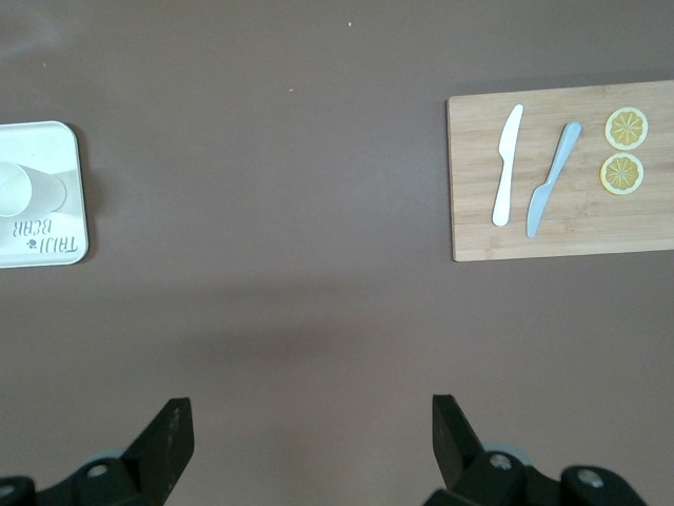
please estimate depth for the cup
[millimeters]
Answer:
About 556 millimeters
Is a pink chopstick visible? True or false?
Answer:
False
